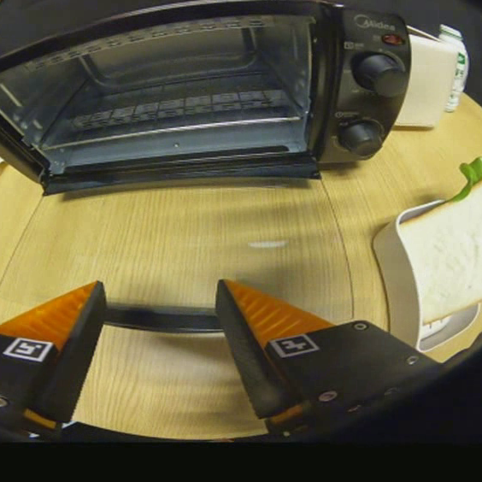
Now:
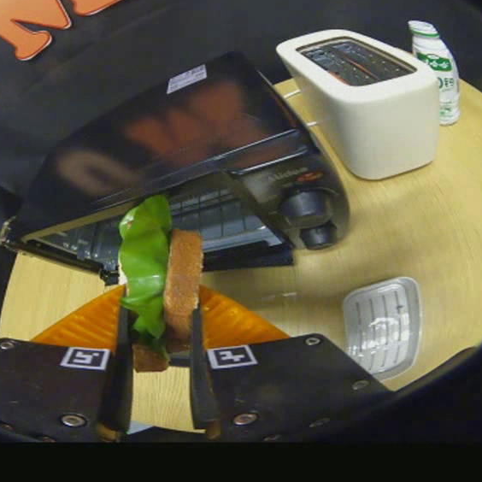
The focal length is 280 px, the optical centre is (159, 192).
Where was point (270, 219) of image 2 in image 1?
[344, 81]
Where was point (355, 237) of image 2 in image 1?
[371, 170]
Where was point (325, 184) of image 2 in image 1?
[401, 54]
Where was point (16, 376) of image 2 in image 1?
on the gripper
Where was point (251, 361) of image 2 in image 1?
on the gripper
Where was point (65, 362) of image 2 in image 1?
on the gripper
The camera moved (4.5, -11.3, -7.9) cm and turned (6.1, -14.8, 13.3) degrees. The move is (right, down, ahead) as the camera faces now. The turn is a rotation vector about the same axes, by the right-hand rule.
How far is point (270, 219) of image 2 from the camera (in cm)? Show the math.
Same point in image 1: (344, 81)
Lens distortion: too large to triangulate
Depth by eye: about 18.6 cm
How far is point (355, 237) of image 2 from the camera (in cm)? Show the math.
Same point in image 1: (371, 170)
Lens distortion: too large to triangulate
Depth by eye: about 23.5 cm
